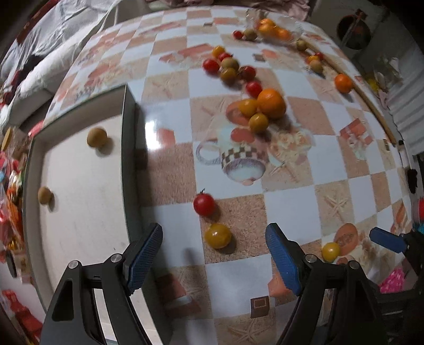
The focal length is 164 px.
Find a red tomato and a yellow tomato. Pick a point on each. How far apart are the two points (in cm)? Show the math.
Red tomato: at (203, 204), depth: about 14.1 cm
Yellow tomato: at (217, 235), depth: about 13.3 cm
Gap across the image: about 2.9 cm
Depth gap = 14.1 - 13.3 = 0.8 cm
Distance = sqrt(gap across the image^2 + depth gap^2) = sqrt(2.9^2 + 0.8^2) = 3.0 cm
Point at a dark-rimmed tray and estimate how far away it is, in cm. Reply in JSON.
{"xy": [129, 159], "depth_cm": 14.8}
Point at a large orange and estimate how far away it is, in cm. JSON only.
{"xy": [271, 103], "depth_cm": 15.4}
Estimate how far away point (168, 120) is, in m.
0.177
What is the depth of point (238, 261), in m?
0.144
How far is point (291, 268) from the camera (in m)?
0.067
